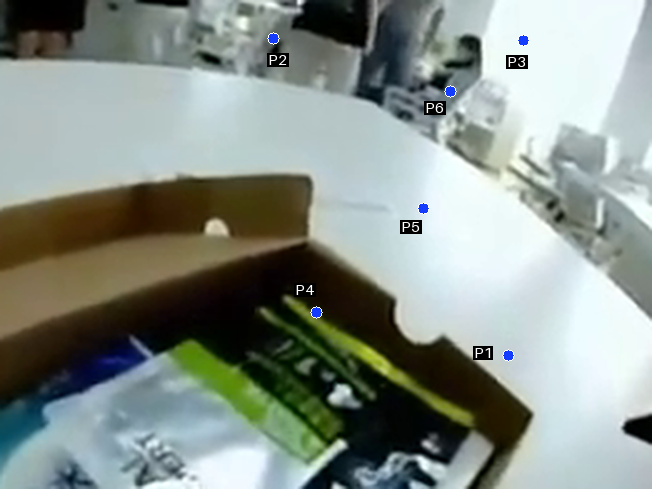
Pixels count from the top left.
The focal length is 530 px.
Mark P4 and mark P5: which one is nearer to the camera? mark P4
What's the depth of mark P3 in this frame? 519.4 cm
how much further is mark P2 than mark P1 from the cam 240.2 cm
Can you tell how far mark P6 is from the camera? 344.5 cm
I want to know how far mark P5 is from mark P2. 245.1 cm
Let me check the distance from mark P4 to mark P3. 586.2 cm
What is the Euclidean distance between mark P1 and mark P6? 327.9 cm
